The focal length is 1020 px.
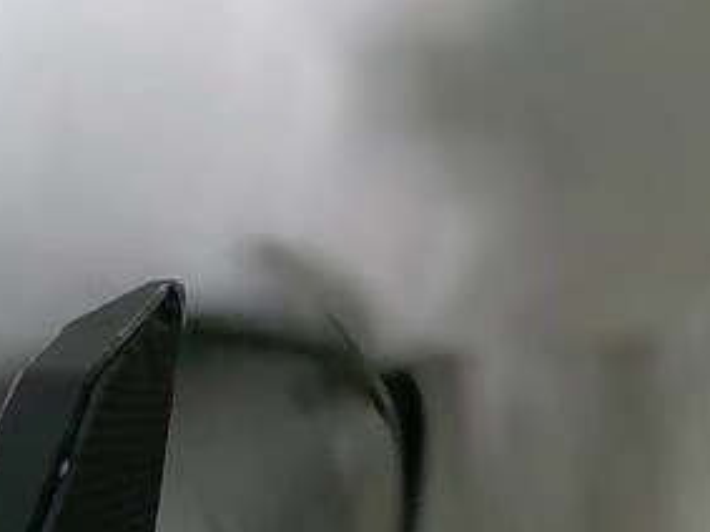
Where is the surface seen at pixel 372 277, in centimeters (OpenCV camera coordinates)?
(0.3, 0.1, 17.3)

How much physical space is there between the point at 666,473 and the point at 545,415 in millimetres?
71

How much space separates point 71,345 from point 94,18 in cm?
5.1

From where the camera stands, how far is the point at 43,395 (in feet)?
0.283

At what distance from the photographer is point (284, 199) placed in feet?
0.506

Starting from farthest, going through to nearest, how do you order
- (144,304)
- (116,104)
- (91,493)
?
(116,104), (144,304), (91,493)

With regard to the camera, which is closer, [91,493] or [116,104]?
[91,493]

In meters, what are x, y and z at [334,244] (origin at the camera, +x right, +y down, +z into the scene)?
(-0.003, -0.004, 0.164)

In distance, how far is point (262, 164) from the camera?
0.148 meters

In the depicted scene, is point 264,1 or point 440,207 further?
point 440,207

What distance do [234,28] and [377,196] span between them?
3.8cm

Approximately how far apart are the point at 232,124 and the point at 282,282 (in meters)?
0.037

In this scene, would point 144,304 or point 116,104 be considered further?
point 116,104

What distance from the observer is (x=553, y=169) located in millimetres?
161

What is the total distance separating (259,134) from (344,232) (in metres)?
0.025

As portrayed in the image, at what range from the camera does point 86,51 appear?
0.431ft

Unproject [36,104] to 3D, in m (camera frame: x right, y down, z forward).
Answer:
(-0.042, -0.022, 0.135)

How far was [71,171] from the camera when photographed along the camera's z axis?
143 mm

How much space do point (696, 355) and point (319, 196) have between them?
0.451 metres

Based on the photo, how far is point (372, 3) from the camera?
0.432 ft

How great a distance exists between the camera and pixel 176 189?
0.149 m

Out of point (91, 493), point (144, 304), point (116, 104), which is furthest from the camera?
point (116, 104)

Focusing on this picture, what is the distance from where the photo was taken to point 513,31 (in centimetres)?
14.1
